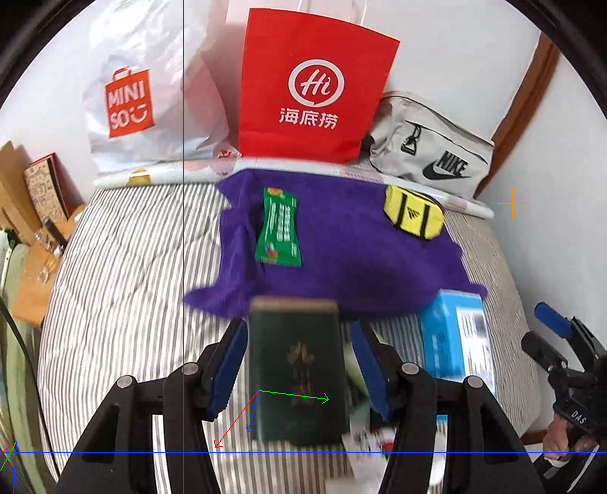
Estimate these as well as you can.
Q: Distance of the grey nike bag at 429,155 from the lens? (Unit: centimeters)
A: 37.0 centimetres
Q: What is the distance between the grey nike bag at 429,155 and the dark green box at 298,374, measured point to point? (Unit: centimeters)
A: 44.1 centimetres
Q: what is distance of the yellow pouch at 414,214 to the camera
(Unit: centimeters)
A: 35.0 centimetres
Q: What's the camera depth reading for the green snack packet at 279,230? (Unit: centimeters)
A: 29.5 centimetres
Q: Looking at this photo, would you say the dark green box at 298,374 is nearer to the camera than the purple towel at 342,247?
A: yes
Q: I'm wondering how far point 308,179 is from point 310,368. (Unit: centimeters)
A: 26.7 centimetres
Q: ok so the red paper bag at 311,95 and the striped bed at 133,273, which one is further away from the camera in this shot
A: the red paper bag
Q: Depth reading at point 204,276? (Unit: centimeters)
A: 25.6 centimetres
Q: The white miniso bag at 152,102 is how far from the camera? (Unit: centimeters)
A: 20.2 centimetres
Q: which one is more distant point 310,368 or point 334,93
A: point 334,93
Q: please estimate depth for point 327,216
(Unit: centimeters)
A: 33.7 centimetres
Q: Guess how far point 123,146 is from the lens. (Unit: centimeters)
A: 24.2 centimetres
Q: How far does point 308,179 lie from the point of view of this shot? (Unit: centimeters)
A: 33.5 centimetres
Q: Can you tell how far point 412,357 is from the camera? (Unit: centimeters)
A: 25.2 centimetres
